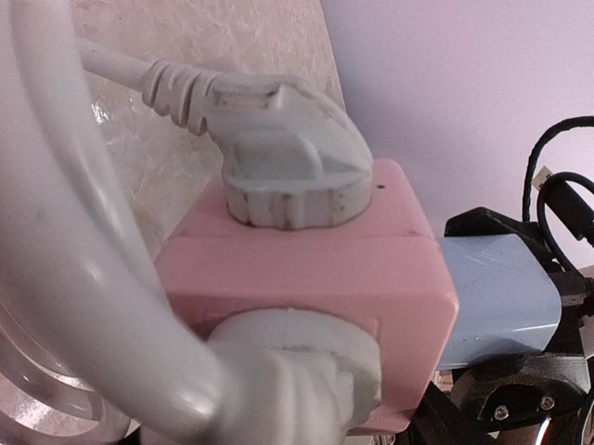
The point at <198, 249> has a depth from the camera of 2.4 inches.
The point at <280, 247> has a depth from the camera of 2.4 inches.
The point at <135, 28> has a depth from the camera of 7.4 inches.
The point at <440, 56> has a depth from the camera of 21.5 inches.
The point at <159, 424> has a depth from the camera of 1.7 inches.
The point at <370, 139> has a depth from the camera of 26.7 inches.
The distance from the camera to the point at <501, 233> is 3.9 inches.
